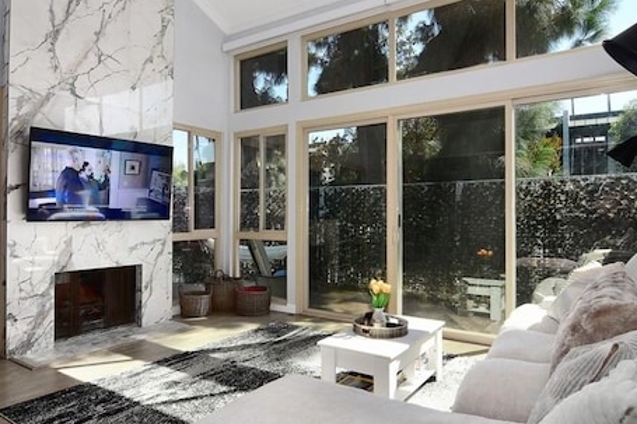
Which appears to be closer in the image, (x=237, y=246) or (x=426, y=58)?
(x=426, y=58)

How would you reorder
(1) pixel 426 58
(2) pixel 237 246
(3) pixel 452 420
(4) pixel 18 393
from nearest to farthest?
1. (3) pixel 452 420
2. (4) pixel 18 393
3. (1) pixel 426 58
4. (2) pixel 237 246

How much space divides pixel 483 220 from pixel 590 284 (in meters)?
1.92

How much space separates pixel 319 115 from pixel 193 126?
1.56 meters

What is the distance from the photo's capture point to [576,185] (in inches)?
150

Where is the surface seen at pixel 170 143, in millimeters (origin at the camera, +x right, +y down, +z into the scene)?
(-1634, -752, 4933)

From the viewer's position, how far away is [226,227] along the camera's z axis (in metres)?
5.89

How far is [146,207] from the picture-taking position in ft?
15.2

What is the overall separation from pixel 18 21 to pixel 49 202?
1.50 m

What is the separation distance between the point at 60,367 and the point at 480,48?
4.51 m

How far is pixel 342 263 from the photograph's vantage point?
5.12m

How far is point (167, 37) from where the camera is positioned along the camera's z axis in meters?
4.90

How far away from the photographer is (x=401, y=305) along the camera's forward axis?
4712mm

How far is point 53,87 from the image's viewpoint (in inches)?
154

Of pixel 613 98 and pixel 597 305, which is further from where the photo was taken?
pixel 613 98

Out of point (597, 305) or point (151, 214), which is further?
point (151, 214)

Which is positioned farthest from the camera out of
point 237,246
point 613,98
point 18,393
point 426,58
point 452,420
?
point 237,246

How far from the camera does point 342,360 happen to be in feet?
9.03

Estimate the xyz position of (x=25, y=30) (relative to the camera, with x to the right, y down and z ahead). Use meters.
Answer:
(-2.45, -1.52, 3.71)

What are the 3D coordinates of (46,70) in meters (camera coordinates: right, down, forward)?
(-2.36, -1.23, 3.86)

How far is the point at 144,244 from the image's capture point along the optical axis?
15.4ft

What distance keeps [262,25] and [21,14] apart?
264 cm

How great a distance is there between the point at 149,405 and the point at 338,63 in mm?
3950
